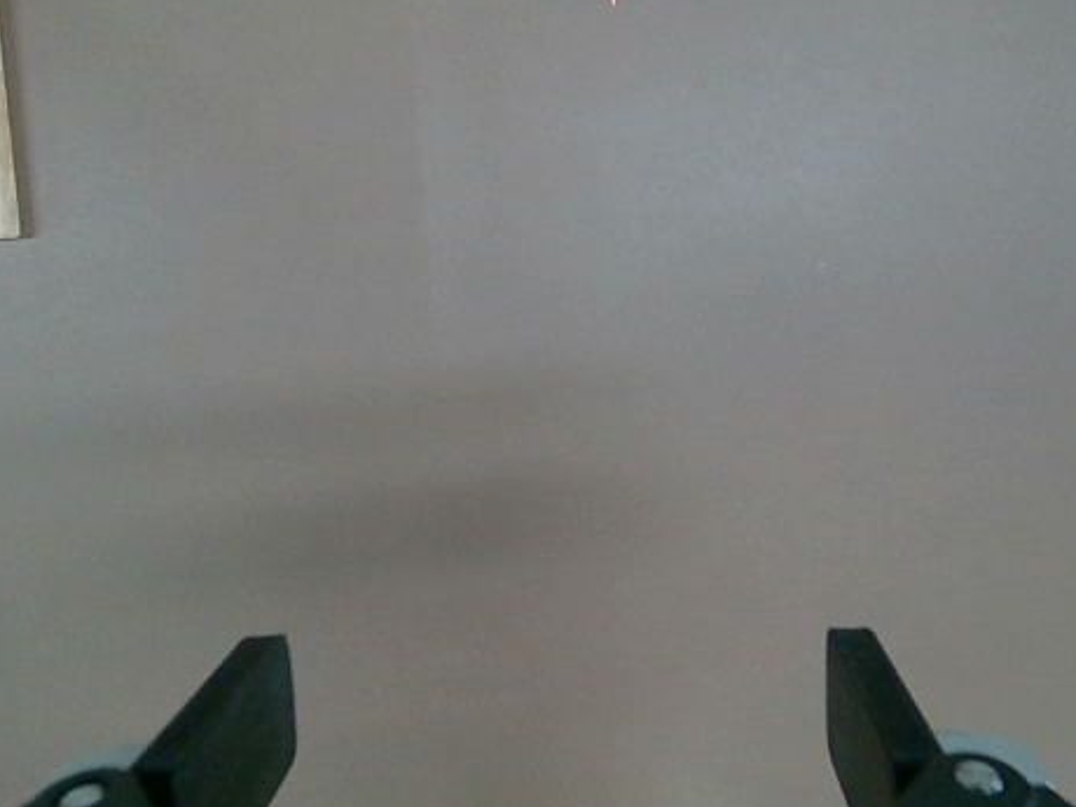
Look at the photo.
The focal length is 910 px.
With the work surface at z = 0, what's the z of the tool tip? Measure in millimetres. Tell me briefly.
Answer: The tips are 462 millimeters up.
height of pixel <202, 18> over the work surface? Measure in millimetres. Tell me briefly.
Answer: Its height is 0 millimeters.
